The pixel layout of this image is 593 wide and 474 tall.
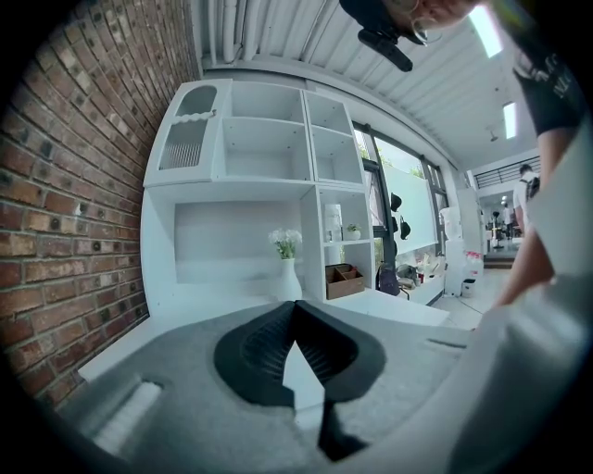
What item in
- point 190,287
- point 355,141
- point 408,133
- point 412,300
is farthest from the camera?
point 408,133

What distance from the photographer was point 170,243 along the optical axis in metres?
0.557

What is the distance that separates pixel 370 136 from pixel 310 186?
1.729 m

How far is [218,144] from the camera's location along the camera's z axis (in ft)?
1.548

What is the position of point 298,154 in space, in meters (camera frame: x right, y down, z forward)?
(0.016, -0.416, 0.664)

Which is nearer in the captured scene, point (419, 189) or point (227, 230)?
point (227, 230)

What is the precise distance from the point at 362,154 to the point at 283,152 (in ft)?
4.501

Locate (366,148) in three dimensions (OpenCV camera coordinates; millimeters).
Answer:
(958, -1169, 1607)

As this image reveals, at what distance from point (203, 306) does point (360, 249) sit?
2.622ft

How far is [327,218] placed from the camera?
616mm

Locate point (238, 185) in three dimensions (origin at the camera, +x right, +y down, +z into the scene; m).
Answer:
(-0.227, -0.195, 0.519)

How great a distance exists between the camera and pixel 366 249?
0.651 meters

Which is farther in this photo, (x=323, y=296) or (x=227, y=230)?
(x=227, y=230)

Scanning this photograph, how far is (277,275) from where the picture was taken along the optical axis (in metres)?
0.790

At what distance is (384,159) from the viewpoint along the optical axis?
1.694 m

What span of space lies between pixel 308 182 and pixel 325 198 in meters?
0.193

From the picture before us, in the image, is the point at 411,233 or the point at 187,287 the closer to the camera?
the point at 187,287

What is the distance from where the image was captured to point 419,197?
1.896 m

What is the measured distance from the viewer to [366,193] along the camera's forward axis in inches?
25.15

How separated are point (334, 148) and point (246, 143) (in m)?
0.511

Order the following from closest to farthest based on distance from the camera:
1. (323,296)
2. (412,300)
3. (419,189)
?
(323,296), (412,300), (419,189)

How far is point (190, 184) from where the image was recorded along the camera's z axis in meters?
0.440

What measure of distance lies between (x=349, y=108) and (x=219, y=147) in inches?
68.29
